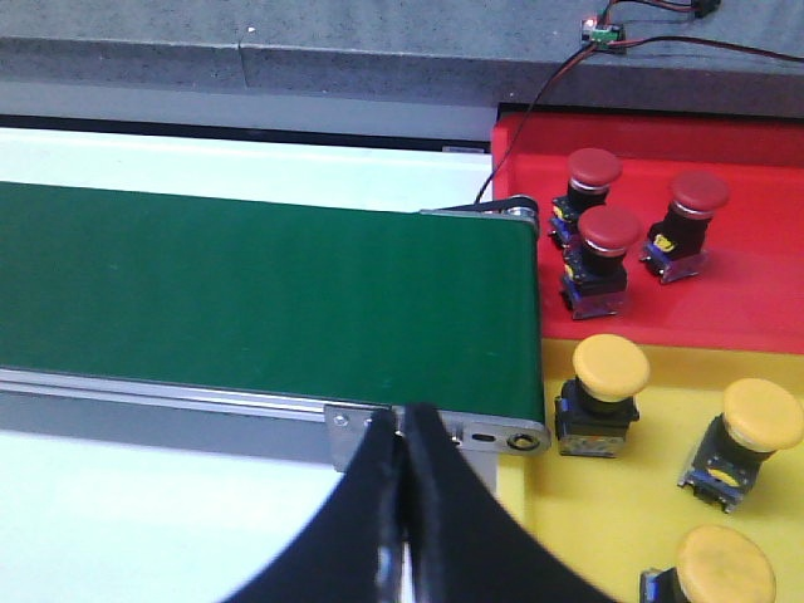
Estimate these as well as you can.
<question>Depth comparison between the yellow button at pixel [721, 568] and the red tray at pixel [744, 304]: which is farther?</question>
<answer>the red tray</answer>
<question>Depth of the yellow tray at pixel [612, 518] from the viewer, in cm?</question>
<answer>roughly 33.9 centimeters</answer>
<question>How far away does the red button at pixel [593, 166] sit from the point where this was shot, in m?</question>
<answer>roughly 0.426 meters</answer>
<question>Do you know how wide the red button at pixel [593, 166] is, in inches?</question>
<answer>roughly 1.3 inches</answer>
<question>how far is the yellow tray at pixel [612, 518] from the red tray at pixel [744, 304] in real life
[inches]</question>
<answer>roughly 7.8 inches</answer>
